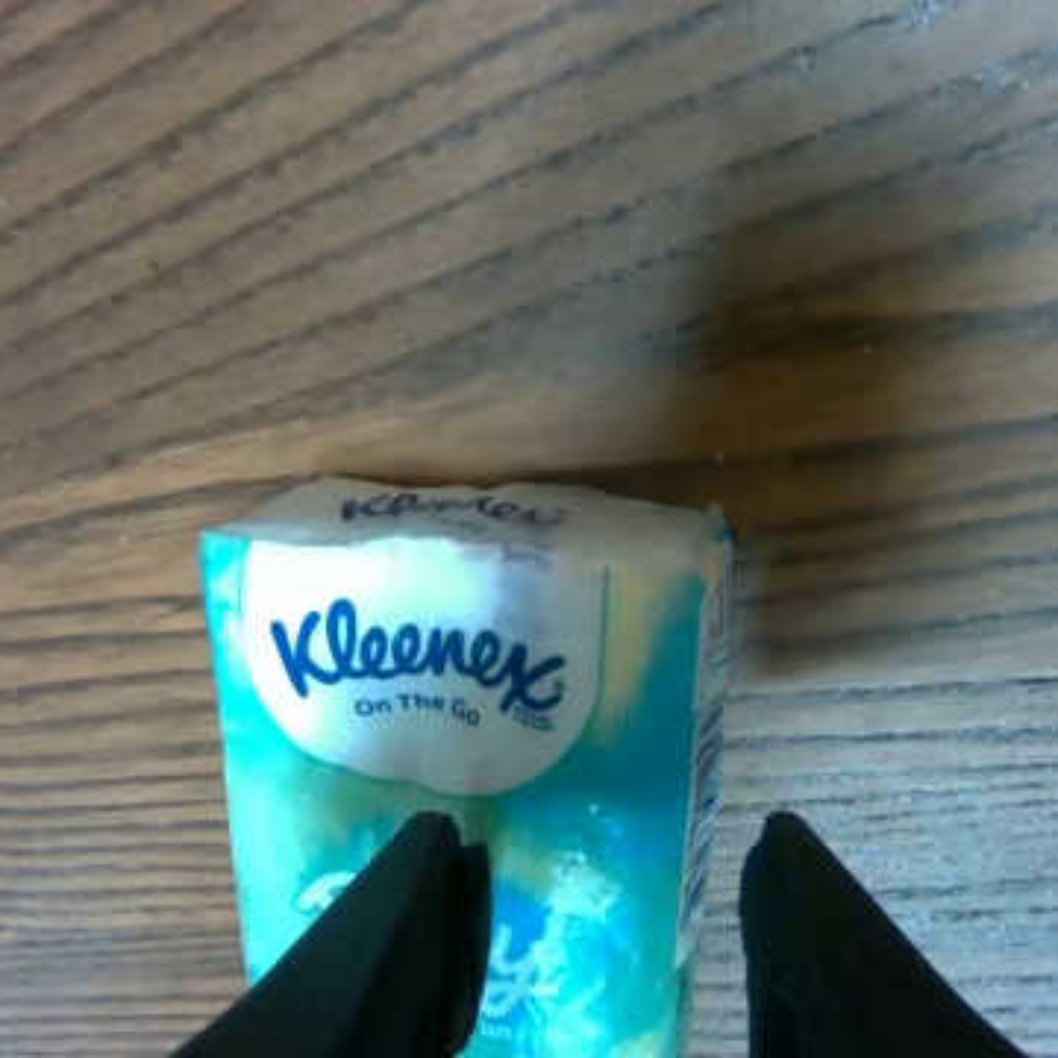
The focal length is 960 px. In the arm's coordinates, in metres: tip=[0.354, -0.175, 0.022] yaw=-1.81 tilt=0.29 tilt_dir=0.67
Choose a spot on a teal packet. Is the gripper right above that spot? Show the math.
Teal packet: at (474, 633)
Spot straight below the gripper: (574, 869)
Offset right in the picture ≈ -0.009 m
Offset up in the picture ≈ 0.025 m
Picture right, in the arm's axes = (cos(yaw), sin(yaw)) = (cos(-1.81), sin(-1.81)) = (-0.237, -0.972)
Picture up, in the arm's axes = (-sin(yaw), cos(yaw)) = (0.972, -0.237)
Move = offset right × picture right + offset up × picture up = -0.009 × (-0.237, -0.972) + 0.025 × (0.972, -0.237) = (0.026, 0.003) m
New position = tip + move = (0.354, -0.175) + (0.026, 0.003) = (0.380, -0.172) m
Distance to move = √(0.026² + 0.003²) = 0.026 m
Lined up (within 0.02 m)? 0.026 ≥ 0.02, so no
